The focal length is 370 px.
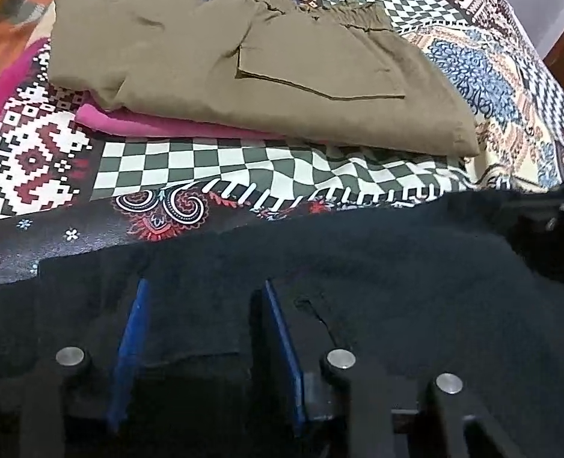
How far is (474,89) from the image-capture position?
28.1 centimetres

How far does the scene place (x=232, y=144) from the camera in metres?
0.215

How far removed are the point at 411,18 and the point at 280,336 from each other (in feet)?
1.454

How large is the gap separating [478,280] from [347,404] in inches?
5.09

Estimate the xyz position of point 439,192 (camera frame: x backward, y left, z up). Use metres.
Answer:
(-0.232, -0.107, 0.022)

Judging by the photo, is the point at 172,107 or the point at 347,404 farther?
the point at 172,107

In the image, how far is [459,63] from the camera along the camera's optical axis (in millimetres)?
304

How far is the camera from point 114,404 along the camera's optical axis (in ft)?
0.235

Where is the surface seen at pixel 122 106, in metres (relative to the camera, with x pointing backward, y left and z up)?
(-0.199, 0.095, 0.074)

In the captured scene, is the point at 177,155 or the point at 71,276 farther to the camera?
the point at 177,155

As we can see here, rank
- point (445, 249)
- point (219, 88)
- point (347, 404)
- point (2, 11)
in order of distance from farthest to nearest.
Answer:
point (2, 11), point (219, 88), point (445, 249), point (347, 404)

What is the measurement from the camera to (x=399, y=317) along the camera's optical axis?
14.4 centimetres

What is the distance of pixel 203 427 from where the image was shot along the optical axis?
99mm

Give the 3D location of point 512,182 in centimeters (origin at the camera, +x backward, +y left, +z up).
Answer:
(-25.1, -18.6, 3.1)

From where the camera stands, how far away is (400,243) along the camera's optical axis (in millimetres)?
173

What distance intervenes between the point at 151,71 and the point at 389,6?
1.220 ft

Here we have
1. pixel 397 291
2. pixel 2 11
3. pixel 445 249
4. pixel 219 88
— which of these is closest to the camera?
pixel 397 291

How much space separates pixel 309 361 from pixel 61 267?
93 mm

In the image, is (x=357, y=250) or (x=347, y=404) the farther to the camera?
(x=357, y=250)

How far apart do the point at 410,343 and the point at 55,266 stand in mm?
139

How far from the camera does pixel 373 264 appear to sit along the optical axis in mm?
159

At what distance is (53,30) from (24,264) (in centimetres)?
18.8

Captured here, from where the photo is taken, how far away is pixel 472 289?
0.165 meters
